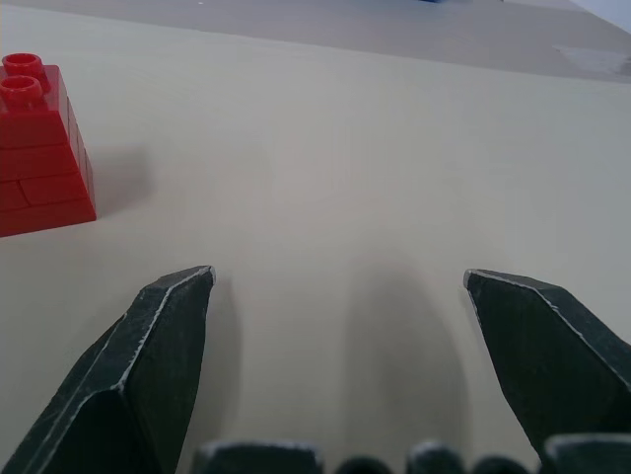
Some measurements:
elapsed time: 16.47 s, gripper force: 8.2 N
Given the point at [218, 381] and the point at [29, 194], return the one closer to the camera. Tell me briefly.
The point at [218, 381], it seems.

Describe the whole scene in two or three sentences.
Two dark, worn gripper fingers reach in from the bottom corners over a plain, pale surface. A red toy block with studs on top and a brick pattern on its side sits at the left edge, partly out of view. The space between the fingers is empty apart from soft shadows.

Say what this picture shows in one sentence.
A robot gripper's two dark fingers are open over a pale surface, with a red toy block at the left edge.

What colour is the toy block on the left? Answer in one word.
Red

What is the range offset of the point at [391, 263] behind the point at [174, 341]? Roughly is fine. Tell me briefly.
Around 6 cm deeper.

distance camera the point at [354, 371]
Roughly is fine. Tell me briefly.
I'd say 10 cm.

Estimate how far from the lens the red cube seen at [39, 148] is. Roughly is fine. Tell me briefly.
It's about 11 cm away.

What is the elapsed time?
16.47 s

